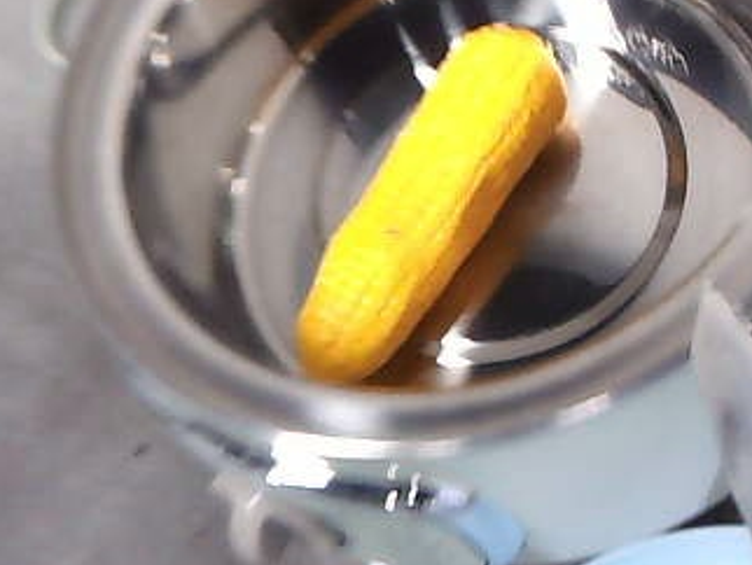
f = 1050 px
Q: For the steamer at (117, 274) to have a smaller x coordinate than the yellow corn at (430, 194), which way must the x-axis increase across the image: right or left?
A: right
Q: If the steamer at (117, 274) is struck on the side facing toward the yellow corn at (430, 194), which way does it get knocked from the camera's view, left or right?
A: left
